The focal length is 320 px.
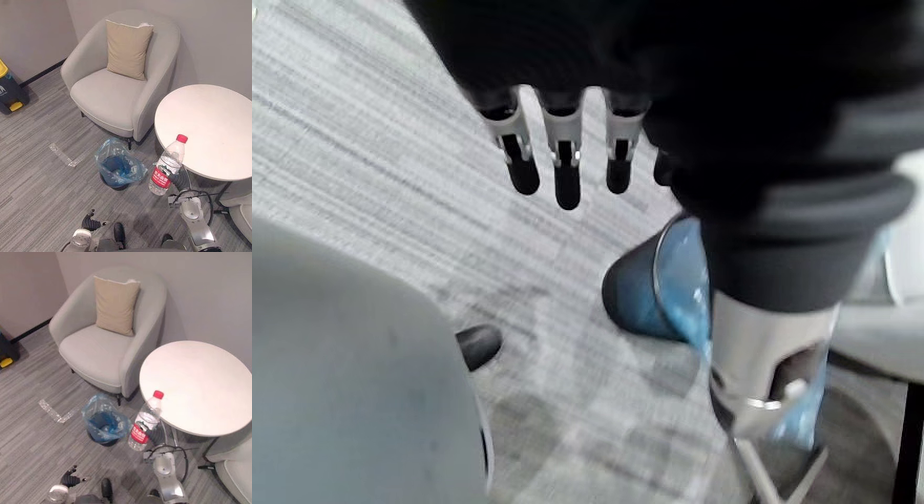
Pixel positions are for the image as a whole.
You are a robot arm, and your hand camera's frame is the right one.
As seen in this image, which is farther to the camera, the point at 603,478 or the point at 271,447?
the point at 603,478

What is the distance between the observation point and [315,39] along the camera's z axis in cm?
55.0

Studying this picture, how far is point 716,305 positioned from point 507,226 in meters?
0.573

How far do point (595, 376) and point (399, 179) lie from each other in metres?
0.503

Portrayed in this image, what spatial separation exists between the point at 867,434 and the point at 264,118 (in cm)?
146.5

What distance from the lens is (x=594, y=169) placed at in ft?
2.291

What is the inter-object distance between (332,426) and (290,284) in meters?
0.071

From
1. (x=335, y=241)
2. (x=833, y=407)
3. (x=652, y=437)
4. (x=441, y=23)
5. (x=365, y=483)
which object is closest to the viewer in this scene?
(x=441, y=23)

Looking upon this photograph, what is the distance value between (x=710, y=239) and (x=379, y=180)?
25.03 inches

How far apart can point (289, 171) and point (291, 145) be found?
44 mm

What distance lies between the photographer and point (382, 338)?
0.175 m

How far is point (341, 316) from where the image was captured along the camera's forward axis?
160 millimetres

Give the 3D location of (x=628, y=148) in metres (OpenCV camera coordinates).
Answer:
(0.014, -0.053, 0.152)

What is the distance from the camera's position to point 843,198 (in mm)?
47

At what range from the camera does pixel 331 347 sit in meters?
0.146

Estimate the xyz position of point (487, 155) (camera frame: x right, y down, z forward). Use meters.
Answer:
(-0.215, -0.201, 0.616)

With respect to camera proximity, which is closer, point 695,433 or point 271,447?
point 271,447

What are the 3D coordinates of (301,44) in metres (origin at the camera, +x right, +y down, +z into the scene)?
(-0.516, -0.372, 0.541)

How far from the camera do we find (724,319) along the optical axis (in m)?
0.071

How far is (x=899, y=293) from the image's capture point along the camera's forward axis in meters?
0.501

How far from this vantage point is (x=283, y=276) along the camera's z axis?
0.151 m

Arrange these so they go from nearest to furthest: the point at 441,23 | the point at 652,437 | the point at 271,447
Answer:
the point at 441,23
the point at 271,447
the point at 652,437

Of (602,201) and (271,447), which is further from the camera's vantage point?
(602,201)
